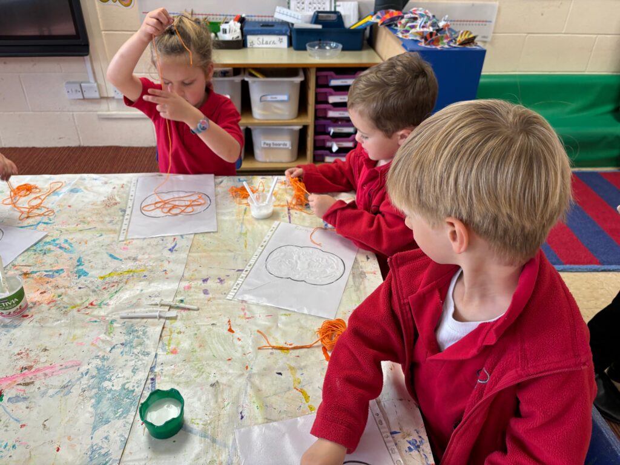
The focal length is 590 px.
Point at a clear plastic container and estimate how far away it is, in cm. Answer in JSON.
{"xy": [275, 93], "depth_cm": 297.9}
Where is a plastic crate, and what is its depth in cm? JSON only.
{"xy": [329, 32], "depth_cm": 299.8}
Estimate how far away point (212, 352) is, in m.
1.383
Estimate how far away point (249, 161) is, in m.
3.261
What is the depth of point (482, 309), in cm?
128.2
